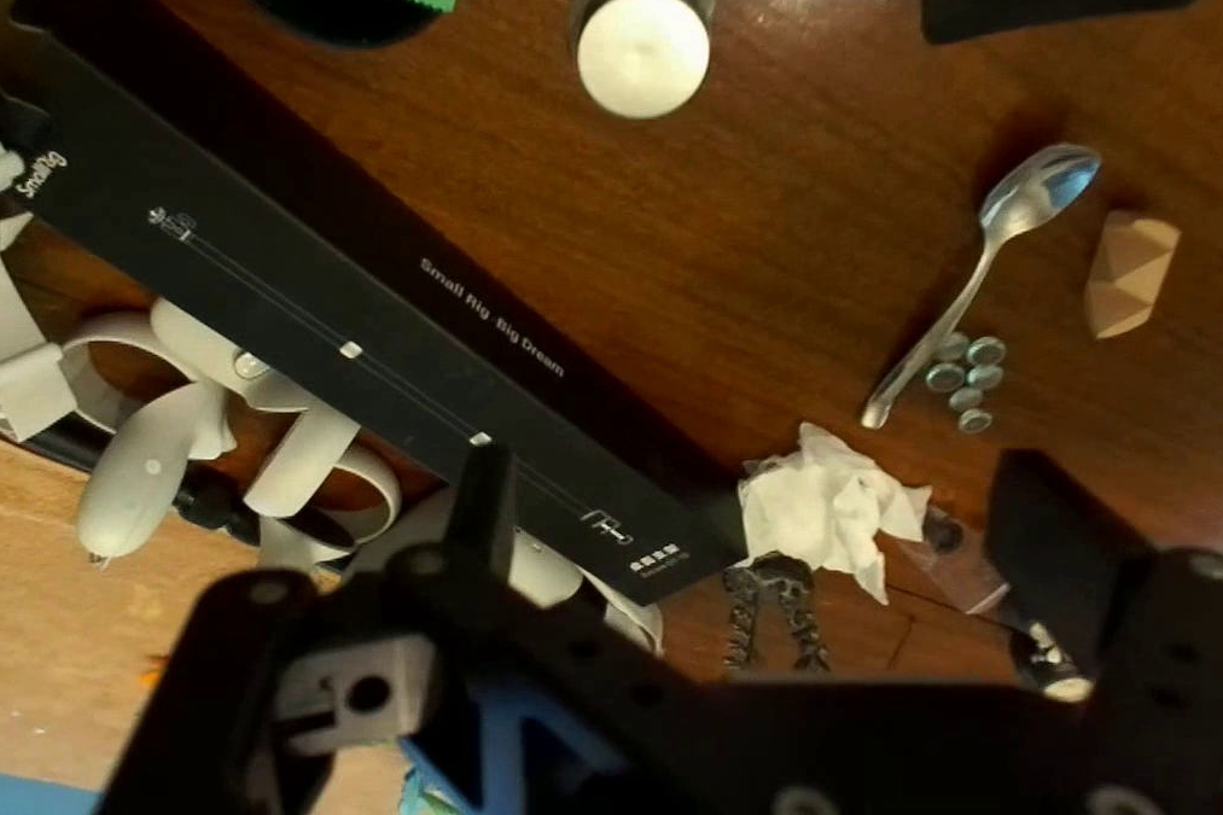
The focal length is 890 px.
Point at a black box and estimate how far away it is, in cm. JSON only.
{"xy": [185, 176], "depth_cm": 36.4}
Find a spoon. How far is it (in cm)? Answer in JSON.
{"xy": [1049, 179], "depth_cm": 39.8}
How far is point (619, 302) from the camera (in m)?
0.487
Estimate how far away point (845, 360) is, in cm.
51.3
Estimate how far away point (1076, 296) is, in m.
0.476
